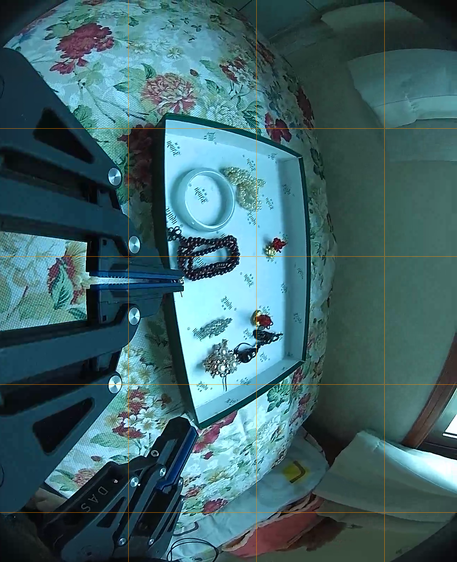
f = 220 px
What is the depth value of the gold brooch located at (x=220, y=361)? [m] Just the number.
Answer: 0.238
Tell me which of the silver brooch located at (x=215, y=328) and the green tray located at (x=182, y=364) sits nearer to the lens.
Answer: green tray
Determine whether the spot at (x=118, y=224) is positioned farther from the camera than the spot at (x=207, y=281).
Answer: no
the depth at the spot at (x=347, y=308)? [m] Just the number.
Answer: 0.499
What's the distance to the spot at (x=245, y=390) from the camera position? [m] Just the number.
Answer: 0.274
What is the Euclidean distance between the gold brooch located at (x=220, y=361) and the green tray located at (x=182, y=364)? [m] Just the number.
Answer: 0.062
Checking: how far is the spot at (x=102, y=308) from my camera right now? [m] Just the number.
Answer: 0.066
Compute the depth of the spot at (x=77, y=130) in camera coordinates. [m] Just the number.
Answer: 0.043
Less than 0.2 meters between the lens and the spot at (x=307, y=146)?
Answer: no
